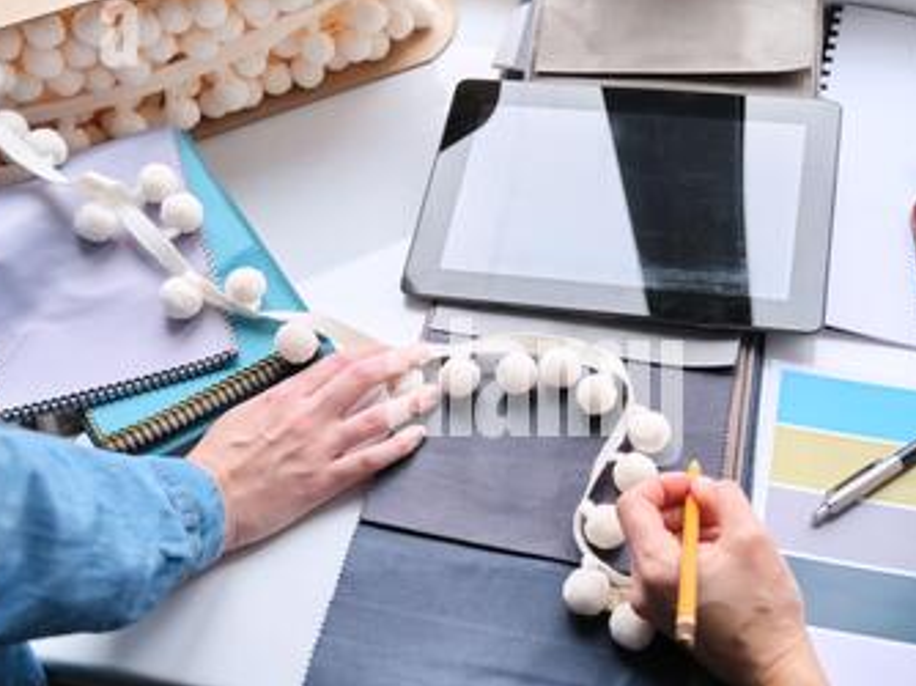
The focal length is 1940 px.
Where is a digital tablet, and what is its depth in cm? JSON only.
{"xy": [629, 207], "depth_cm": 115.0}
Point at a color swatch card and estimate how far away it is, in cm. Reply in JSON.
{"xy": [865, 541], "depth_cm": 102.7}
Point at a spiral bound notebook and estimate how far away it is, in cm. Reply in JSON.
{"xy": [909, 171], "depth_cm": 120.1}
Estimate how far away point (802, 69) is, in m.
1.210
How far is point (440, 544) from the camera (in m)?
1.029
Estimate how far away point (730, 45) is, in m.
1.217
